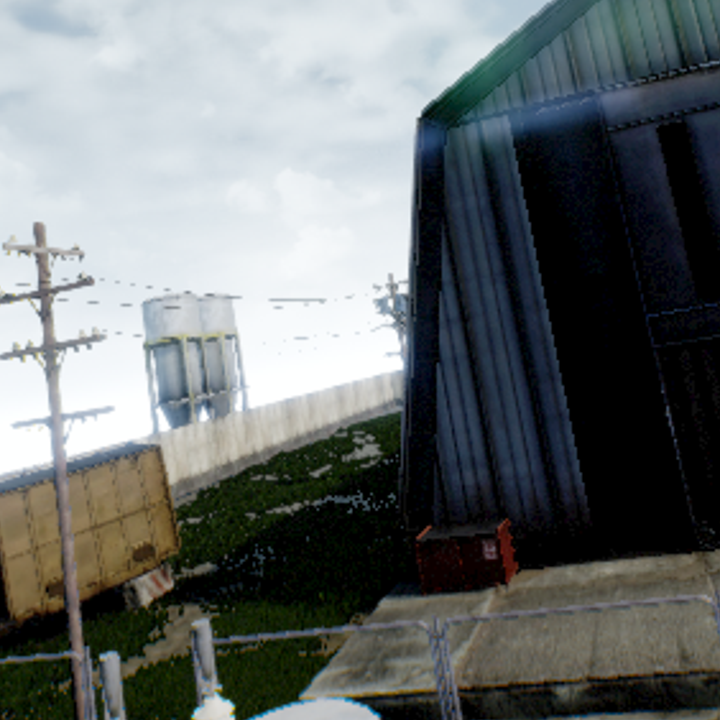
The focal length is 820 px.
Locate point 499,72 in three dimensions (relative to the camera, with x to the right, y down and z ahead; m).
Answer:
(3.52, -7.25, 19.39)

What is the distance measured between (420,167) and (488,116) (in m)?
2.15

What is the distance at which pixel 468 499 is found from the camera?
20422 mm

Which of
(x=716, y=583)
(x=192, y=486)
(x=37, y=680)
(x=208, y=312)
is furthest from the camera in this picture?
(x=208, y=312)

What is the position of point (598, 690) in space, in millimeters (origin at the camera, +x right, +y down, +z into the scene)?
(3666, 4802, 13531)

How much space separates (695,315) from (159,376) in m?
50.1

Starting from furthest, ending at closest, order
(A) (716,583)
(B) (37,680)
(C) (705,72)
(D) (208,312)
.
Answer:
1. (D) (208,312)
2. (B) (37,680)
3. (C) (705,72)
4. (A) (716,583)

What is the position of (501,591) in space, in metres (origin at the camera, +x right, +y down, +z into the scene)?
(3.06, 4.64, 18.56)

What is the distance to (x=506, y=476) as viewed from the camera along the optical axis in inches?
791

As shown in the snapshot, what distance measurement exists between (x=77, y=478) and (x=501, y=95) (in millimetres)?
16228

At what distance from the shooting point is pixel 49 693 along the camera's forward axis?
1967 cm

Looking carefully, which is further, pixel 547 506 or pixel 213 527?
pixel 213 527

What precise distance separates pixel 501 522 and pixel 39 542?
42.3ft

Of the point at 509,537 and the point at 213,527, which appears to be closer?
the point at 509,537

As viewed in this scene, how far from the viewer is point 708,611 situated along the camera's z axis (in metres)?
15.1

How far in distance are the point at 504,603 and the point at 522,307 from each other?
6.42 meters

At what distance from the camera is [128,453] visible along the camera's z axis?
26541 mm

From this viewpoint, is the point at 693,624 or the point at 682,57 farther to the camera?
the point at 682,57

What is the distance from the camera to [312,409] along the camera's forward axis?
221 feet

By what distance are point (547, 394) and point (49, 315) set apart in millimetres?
11113

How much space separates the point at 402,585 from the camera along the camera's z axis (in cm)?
2044

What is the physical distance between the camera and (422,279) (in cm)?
2040

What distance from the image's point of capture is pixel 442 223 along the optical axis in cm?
2013
